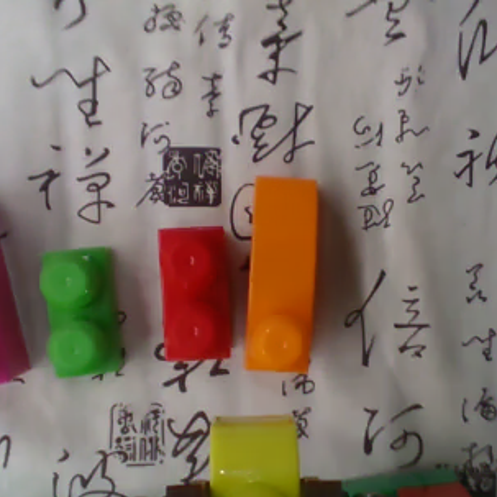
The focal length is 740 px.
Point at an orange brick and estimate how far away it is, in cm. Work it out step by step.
Position in the image: (282, 279)
Edge pixels: (249, 273), (313, 276)
Size in the image = √((313 - 249)² + (276 - 273)²) = 64 px
Actual size ≈ 3.0 cm
Depth = focal length × actual size / size in the image = 740 × 3.0 / 64 = 34.7 cm
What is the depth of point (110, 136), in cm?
37.4
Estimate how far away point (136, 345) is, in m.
0.379
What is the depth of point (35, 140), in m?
0.373
